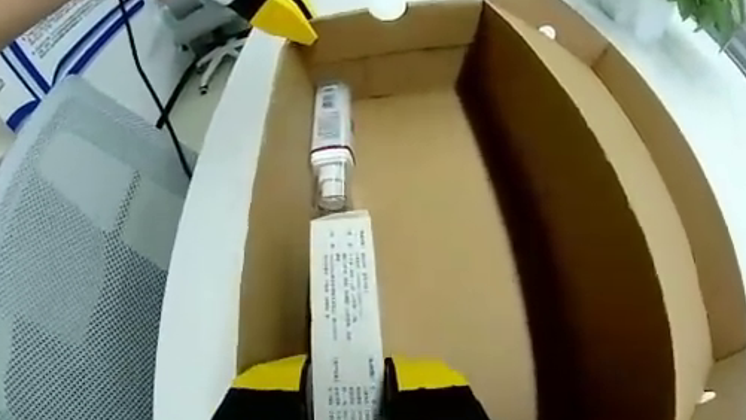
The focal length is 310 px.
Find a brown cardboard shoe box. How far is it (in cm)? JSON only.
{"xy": [557, 259], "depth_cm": 14.6}
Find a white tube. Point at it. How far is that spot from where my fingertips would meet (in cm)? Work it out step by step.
Where the fingertips would meet: pixel (374, 348), depth ≈ 12.8 cm
White tube: pixel (332, 152), depth ≈ 20.5 cm
Forward = object depth − fingertip depth = 20.5 − 12.8 = 7.7 cm
Right of the fingertips ≈ -2.1 cm
Down from the fingertips ≈ -10.1 cm
Straight-line distance = √(forward² + right² + down²) = √(7.7² + (-2.1)² + (-10.1)²) = 12.9 cm
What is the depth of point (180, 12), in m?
1.485
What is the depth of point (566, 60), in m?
0.172
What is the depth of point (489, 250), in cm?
17.8
